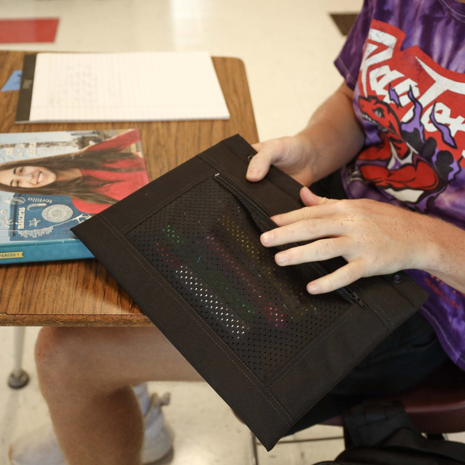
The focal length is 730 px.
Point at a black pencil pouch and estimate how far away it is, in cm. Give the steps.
Location: (242, 289)
Opposite edges: (128, 196), (342, 375)
Size in pixels = sqrt((342 - 128)^2 + (375 - 196)^2) = 279 px
Real size: about 28.0 cm
Distance = focal length * real size / size in pixels = 730 * 28.0 / 279 = 73.3 cm
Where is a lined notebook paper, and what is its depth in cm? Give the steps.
Location: (120, 87)
Opposite edges: (22, 88), (219, 87)
Size in pixels = sqrt((219 - 22)^2 + (88 - 87)^2) = 197 px
Real size: about 26.9 cm
Distance = focal length * real size / size in pixels = 730 * 26.9 / 197 = 99.7 cm
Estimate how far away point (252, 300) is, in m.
0.722
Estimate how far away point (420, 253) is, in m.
0.793
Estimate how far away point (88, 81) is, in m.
0.997
